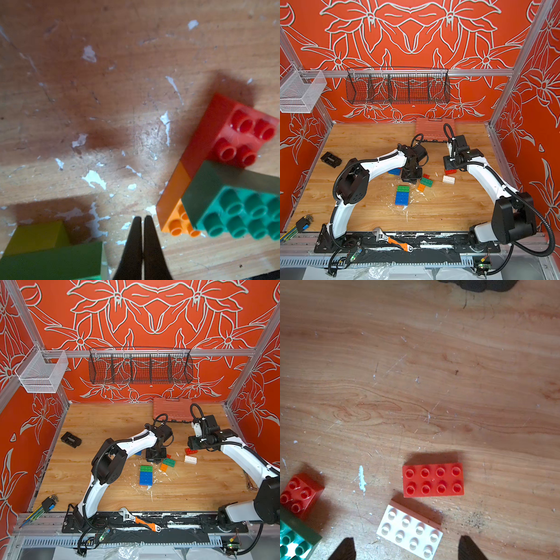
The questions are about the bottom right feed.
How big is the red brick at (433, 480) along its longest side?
It's about 0.065 m long.
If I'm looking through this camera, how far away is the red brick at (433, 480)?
Approximately 0.197 m.
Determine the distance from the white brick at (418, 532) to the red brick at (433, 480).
Best guess: 0.053 m.
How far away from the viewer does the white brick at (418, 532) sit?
I'd say 0.193 m.
